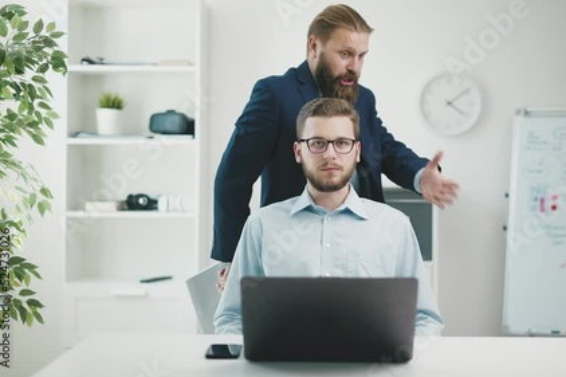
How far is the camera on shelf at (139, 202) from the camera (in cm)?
363.3
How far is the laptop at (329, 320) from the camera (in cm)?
122.9
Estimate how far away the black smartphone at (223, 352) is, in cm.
135.2
